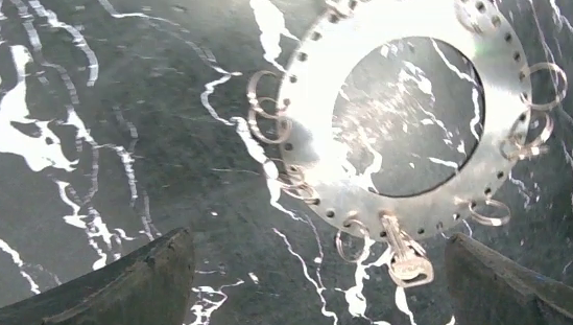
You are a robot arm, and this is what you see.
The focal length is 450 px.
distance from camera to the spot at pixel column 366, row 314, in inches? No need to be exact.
It's 11in away.
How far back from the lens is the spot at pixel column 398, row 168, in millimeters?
Depth: 243mm.
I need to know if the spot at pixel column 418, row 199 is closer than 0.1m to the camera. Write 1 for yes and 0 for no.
0
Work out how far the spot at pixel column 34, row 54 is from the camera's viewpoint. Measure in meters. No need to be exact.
Looks like 0.21m.
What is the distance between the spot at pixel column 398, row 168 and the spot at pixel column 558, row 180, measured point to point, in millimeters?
Close to 102mm.
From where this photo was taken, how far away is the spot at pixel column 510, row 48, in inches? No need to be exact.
The camera is 9in from the spot at pixel column 510, row 48.
